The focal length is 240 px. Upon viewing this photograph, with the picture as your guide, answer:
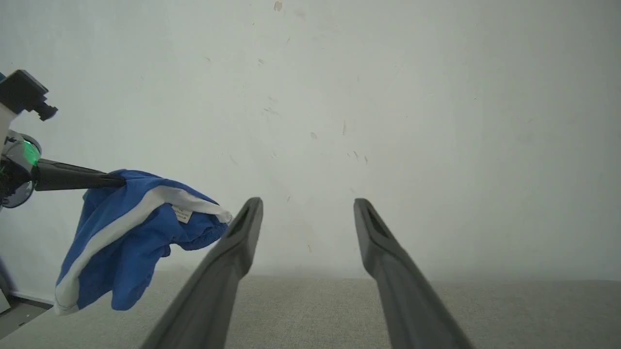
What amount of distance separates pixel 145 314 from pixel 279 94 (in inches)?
17.65

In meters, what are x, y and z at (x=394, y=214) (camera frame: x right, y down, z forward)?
(0.168, 0.079, 0.472)

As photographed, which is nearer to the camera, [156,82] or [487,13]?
[487,13]

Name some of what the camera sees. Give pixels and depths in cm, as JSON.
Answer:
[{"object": "wall", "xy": [388, 96], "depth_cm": 41.3}]

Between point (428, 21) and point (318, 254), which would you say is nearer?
point (428, 21)

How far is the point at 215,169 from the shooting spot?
56.1 cm

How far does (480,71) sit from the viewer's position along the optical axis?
1.209 ft

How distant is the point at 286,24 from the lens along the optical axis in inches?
16.87

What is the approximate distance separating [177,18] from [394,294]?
2.042ft

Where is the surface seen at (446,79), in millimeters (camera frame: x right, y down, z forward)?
(223, -153, 384)

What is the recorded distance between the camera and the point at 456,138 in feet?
1.321

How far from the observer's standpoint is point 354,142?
452 millimetres

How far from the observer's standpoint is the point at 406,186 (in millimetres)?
450

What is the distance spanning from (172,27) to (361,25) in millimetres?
389

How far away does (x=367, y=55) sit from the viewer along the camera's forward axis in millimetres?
405

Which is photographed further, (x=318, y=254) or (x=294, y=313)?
(x=318, y=254)

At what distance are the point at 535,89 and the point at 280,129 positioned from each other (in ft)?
1.407

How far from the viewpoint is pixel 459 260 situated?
458mm
